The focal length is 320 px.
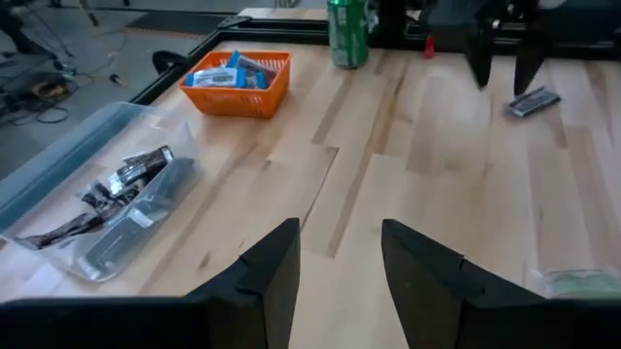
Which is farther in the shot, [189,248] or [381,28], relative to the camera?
[381,28]

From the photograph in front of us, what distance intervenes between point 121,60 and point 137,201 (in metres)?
3.166

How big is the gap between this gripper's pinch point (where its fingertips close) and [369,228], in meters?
0.226

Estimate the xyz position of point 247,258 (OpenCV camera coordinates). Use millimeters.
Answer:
(-15, 19, 74)

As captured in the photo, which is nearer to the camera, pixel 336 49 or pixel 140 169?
pixel 140 169

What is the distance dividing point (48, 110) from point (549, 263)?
124.84 inches

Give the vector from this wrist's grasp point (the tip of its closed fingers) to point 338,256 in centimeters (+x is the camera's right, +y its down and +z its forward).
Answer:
(1.4, 5.9, 20.0)

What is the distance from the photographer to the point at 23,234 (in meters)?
0.378

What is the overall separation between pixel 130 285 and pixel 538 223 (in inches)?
16.23

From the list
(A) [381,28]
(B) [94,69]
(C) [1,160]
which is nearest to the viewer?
(A) [381,28]

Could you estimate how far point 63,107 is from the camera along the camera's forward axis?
2407mm

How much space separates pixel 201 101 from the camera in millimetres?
478

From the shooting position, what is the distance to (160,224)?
361 millimetres

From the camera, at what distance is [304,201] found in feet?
1.188

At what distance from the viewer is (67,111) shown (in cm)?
235.7

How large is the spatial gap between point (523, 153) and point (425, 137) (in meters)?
0.113

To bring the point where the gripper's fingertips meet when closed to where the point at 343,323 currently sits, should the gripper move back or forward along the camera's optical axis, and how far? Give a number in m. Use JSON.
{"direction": "forward", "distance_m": 0.157}

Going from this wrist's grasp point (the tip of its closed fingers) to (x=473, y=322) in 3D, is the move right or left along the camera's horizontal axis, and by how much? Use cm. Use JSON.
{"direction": "right", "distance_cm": 1.9}

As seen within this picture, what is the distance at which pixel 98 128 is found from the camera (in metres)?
0.452

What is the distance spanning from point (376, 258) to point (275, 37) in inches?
20.66

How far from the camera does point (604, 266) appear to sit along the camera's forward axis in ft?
0.894

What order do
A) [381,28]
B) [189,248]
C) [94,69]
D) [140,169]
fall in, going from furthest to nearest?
[94,69] > [381,28] > [140,169] > [189,248]

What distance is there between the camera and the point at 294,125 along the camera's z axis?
45.9 cm

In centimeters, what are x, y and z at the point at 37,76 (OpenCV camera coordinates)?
(-236.5, -86.7, 266.5)

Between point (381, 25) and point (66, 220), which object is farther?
point (381, 25)

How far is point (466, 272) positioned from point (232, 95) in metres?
0.436

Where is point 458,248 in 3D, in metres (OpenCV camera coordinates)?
(0.139, 0.069, 0.300)
